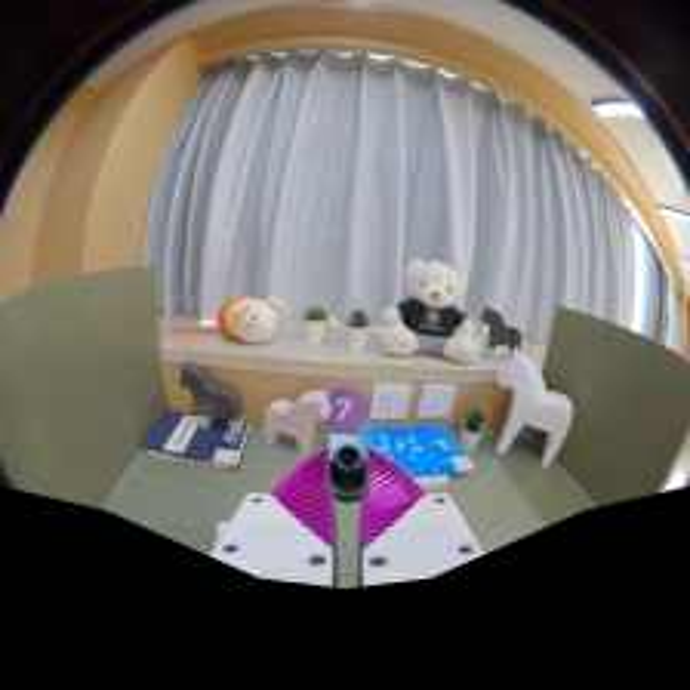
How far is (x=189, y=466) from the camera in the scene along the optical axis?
17.56 inches

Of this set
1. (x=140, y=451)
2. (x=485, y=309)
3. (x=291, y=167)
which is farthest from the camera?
(x=291, y=167)

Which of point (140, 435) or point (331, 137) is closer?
point (140, 435)

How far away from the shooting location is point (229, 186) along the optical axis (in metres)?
0.760

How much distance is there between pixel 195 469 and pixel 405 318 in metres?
0.600

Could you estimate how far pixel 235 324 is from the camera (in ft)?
1.971

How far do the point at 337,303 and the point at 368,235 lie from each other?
0.276 meters

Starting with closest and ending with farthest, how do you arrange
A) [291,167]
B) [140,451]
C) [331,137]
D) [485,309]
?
1. [140,451]
2. [485,309]
3. [291,167]
4. [331,137]

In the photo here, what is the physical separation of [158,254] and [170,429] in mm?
748

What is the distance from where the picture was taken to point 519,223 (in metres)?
0.935

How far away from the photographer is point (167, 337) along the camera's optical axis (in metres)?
0.630

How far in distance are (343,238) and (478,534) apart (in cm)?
96.3

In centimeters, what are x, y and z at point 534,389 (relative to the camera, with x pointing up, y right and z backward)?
(-10.7, 44.2, -51.0)

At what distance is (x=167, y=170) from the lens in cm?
74.7

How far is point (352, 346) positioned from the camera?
0.666 metres

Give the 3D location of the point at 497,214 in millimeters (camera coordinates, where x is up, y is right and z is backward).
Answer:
(563, 658, -930)

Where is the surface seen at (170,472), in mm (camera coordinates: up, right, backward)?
(-261, -354, -412)

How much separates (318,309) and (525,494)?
26.98 inches

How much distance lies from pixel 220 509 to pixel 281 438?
0.252 metres

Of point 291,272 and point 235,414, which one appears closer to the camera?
point 235,414

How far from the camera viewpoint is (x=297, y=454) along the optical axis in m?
0.552

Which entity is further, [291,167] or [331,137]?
[331,137]

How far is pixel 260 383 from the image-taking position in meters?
0.584
